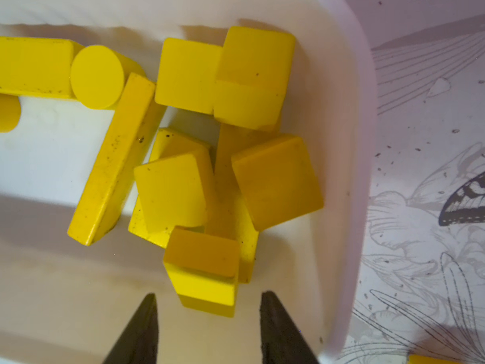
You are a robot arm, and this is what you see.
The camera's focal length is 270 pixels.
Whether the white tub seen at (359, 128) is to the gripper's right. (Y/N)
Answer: Y
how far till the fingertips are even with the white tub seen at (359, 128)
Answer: 1.9 centimeters
